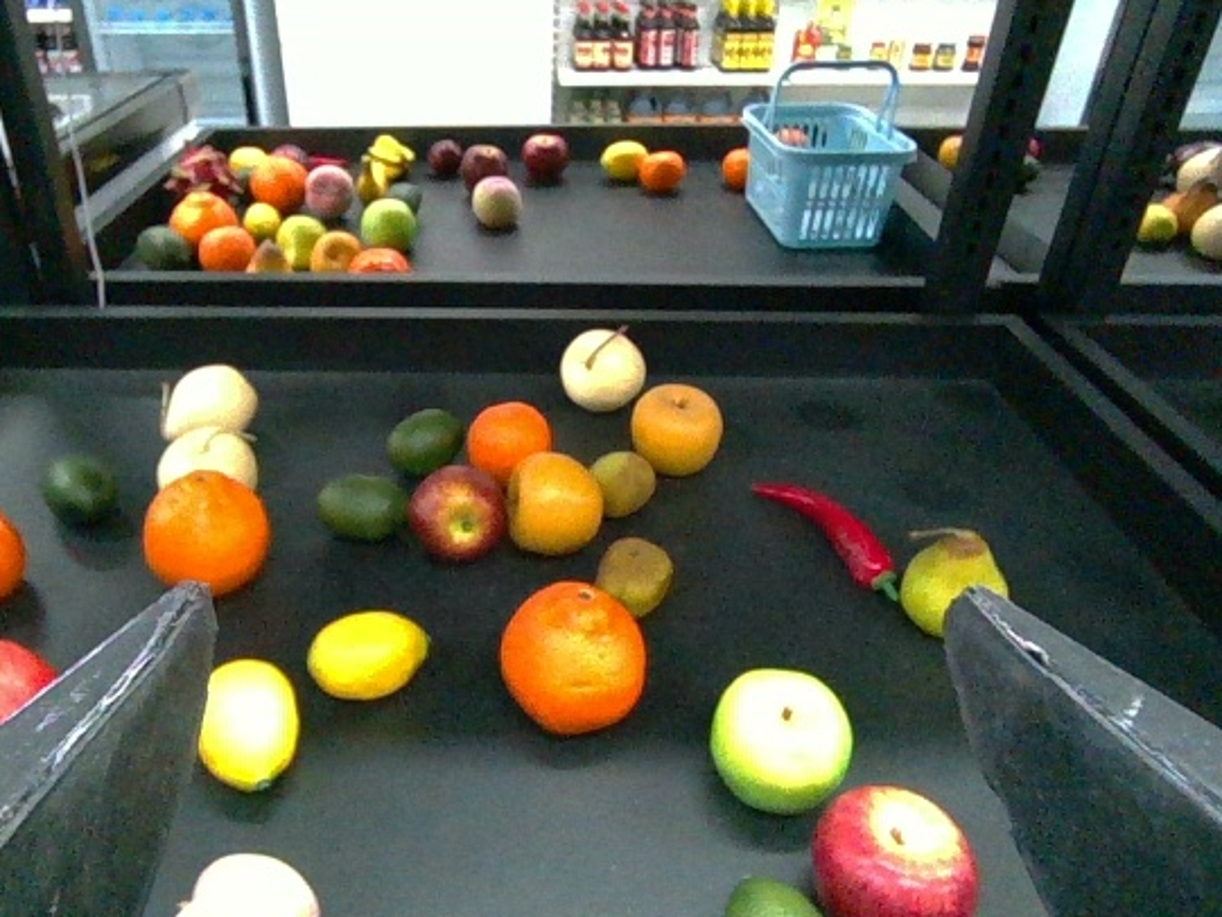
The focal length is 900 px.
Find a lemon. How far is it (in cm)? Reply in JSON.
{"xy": [367, 653], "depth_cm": 61.8}
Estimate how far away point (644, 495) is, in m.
0.83
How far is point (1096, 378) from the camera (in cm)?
96.2
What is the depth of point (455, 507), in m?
0.74
